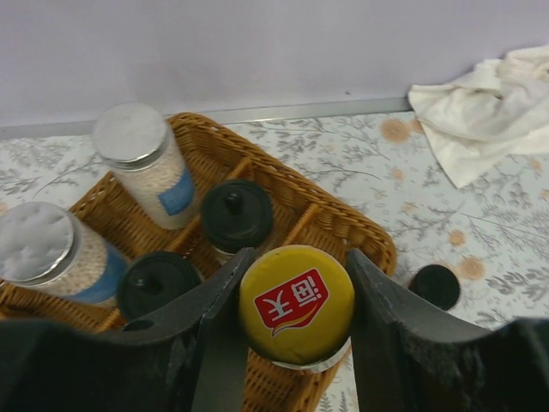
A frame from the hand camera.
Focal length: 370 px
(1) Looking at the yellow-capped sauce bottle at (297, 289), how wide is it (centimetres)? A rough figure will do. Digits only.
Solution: 3
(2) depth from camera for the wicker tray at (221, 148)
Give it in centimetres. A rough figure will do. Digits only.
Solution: 42
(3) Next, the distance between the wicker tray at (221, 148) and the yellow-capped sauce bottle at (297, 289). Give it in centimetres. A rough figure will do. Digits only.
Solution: 35
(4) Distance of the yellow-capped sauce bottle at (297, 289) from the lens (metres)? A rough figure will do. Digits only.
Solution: 0.10
